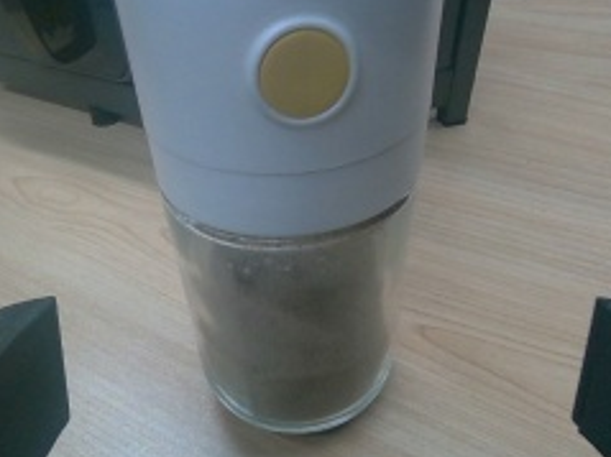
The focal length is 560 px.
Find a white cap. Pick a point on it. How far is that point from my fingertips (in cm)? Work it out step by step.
Where the fingertips would meet: at (313, 323), depth ≈ 11.2 cm
White cap: at (285, 59), depth ≈ 8.1 cm
Ahead = object depth − fingertip depth = 8.1 − 11.2 = -3.1 cm
Right of the fingertips ≈ -0.7 cm
Down from the fingertips ≈ -4.1 cm
Distance = √(ahead² + right² + down²) = √((-3.1)² + (-0.7)² + (-4.1)²) = 5.2 cm
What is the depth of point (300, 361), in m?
0.135
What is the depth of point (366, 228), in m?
0.109
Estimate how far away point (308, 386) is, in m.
0.142
